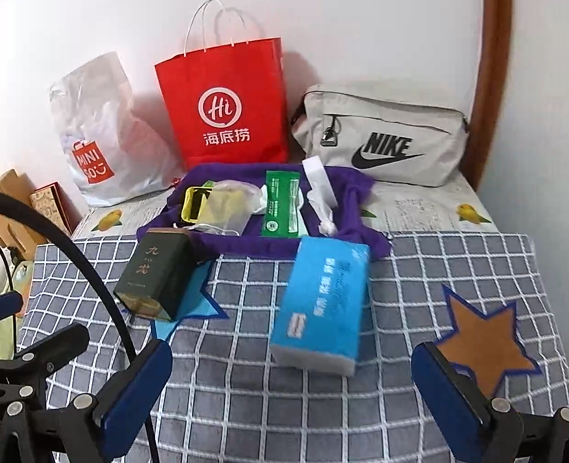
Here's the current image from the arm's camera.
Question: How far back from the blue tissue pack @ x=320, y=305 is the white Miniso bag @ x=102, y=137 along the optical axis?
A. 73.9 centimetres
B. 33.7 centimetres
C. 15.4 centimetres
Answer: C.

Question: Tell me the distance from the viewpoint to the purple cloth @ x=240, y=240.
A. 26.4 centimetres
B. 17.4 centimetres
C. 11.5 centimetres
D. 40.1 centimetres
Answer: D.

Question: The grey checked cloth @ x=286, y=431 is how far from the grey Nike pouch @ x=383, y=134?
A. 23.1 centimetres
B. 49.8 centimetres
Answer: B.

